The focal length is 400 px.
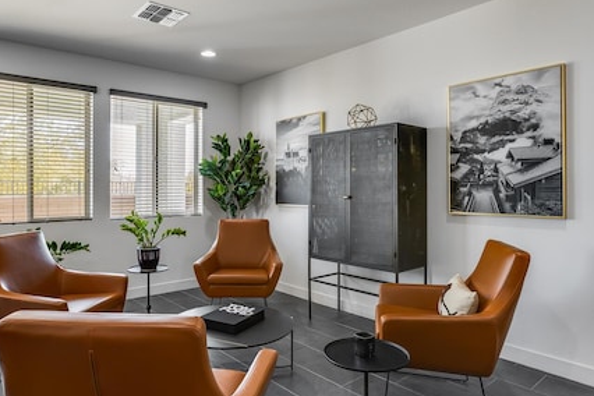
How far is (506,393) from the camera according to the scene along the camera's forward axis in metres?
2.71

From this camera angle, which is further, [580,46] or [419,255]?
[419,255]

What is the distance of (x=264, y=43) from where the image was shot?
411 centimetres

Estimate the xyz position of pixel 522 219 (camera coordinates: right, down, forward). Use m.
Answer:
(1.68, 0.16, 3.18)

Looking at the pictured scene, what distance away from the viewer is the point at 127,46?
13.4 feet

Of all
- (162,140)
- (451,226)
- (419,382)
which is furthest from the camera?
(162,140)

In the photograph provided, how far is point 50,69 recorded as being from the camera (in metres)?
4.06

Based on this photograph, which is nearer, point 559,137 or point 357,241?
point 559,137

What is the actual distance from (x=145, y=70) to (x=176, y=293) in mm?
2769

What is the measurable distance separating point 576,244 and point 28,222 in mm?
4801

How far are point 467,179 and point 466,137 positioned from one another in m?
0.34

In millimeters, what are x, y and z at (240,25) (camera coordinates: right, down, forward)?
(-529, -1581, 3635)

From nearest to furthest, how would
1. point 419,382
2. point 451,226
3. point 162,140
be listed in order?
point 419,382 → point 451,226 → point 162,140

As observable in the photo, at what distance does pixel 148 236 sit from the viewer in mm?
4635

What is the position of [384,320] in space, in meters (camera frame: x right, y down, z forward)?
(0.49, 0.69, 2.35)

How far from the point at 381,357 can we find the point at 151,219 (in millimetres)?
3686

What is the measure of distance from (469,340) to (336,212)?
6.12 ft

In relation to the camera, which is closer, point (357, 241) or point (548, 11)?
point (548, 11)

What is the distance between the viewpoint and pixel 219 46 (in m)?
4.15

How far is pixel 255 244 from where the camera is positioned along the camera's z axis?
436 centimetres

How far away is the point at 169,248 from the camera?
4.98 metres

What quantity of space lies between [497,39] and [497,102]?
0.50m

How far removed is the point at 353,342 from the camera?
2.02 metres
